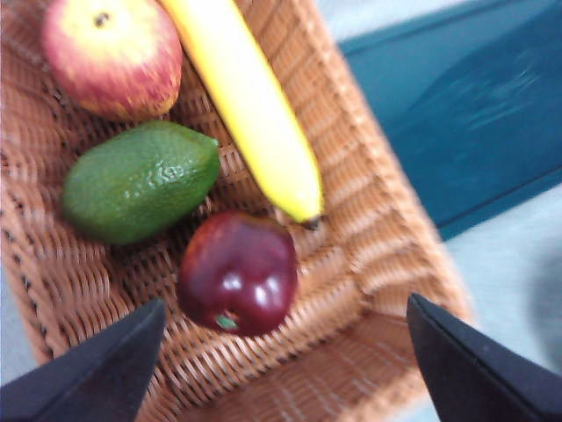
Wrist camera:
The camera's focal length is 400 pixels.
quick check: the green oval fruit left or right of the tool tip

left

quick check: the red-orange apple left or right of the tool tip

left

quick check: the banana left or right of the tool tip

left

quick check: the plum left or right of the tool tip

left

